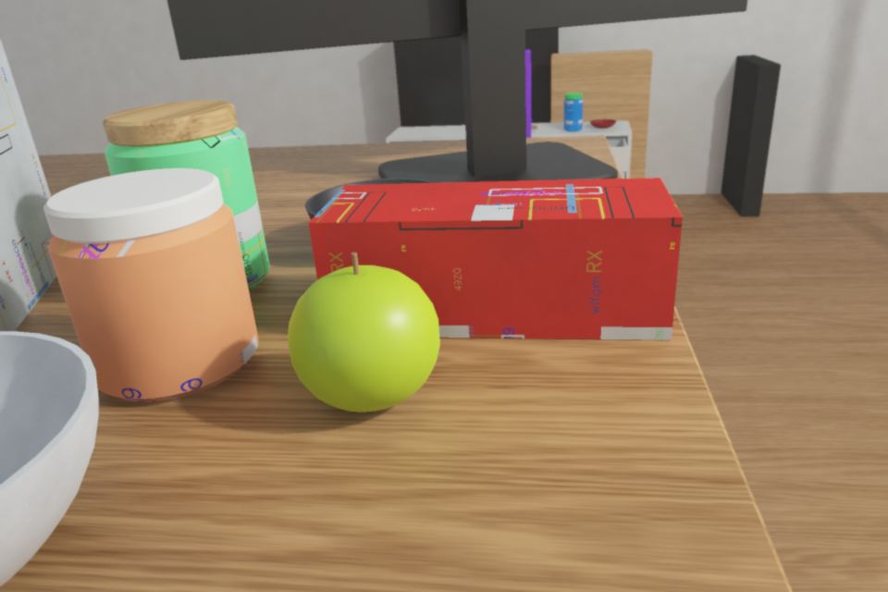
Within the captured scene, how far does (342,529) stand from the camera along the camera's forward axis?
254 millimetres

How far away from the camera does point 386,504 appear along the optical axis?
26.5cm

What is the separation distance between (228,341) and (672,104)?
9.636ft

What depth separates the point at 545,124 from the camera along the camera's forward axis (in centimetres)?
240.3

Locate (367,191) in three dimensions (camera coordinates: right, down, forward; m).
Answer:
(-0.047, -0.064, 0.412)

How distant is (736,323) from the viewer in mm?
1943

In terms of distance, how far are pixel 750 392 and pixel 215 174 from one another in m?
1.530

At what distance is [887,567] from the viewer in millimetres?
1137

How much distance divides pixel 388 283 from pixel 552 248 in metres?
0.098

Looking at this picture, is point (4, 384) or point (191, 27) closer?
point (4, 384)

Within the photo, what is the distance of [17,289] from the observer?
44.2cm

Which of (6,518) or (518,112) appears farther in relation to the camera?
(518,112)

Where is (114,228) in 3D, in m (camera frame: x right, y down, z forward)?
(-0.149, -0.030, 0.302)

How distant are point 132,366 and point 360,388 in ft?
0.398

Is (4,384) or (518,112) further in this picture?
(518,112)

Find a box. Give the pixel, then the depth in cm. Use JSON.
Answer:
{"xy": [518, 253], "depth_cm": 35.7}

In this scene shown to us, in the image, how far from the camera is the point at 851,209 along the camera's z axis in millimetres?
2754

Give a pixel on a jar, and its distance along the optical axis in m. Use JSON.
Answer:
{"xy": [153, 281], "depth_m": 0.313}

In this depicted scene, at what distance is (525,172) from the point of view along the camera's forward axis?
0.667 m
